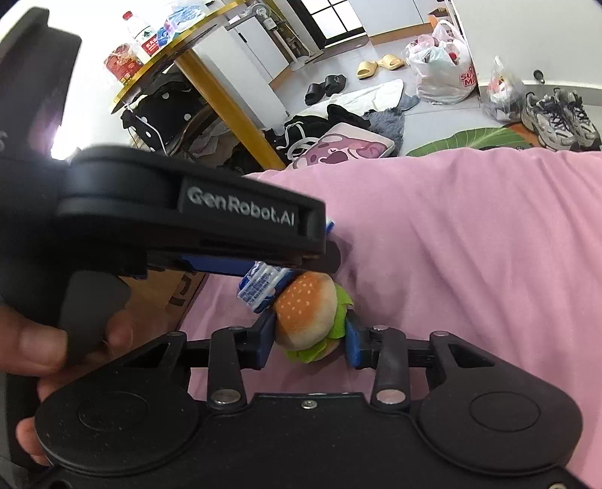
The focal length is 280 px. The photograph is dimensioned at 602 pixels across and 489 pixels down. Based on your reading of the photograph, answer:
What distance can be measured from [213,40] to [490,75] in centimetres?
132.1

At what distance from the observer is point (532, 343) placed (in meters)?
0.09

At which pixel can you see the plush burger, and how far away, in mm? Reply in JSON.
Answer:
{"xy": [307, 314], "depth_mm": 127}

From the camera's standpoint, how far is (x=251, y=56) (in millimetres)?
1983

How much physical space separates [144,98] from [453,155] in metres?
1.28

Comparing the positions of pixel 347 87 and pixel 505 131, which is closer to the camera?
pixel 505 131

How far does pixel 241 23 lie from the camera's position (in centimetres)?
183.6

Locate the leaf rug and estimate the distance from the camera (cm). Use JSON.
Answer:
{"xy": [470, 141], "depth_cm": 77.2}

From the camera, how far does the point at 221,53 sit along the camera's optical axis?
1.17m

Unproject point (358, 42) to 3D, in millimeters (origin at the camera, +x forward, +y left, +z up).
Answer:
(2041, -447, 1895)

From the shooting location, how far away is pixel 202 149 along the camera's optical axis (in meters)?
1.38

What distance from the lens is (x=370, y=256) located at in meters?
0.17

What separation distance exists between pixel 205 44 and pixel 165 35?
0.80 metres

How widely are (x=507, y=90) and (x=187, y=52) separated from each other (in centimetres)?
102.4

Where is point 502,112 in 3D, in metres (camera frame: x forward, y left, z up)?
(0.705, -0.654, 0.464)

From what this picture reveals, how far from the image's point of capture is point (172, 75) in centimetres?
101.5

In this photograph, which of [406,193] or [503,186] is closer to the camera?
[503,186]

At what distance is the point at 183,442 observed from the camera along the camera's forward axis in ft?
0.13
